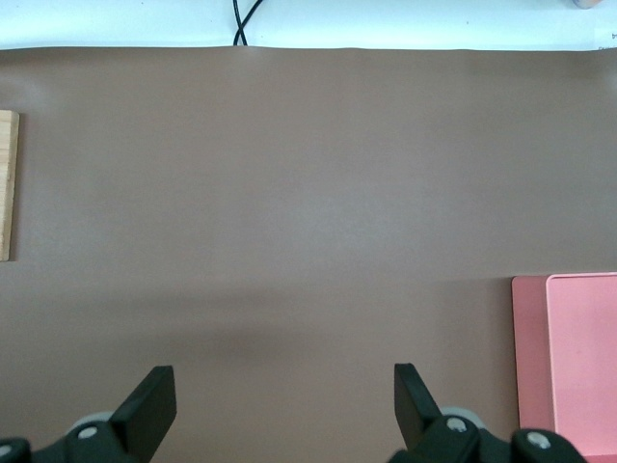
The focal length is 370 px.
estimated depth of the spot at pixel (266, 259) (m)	0.611
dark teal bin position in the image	not found
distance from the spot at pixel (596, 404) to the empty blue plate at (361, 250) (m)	no empty blue plate in view
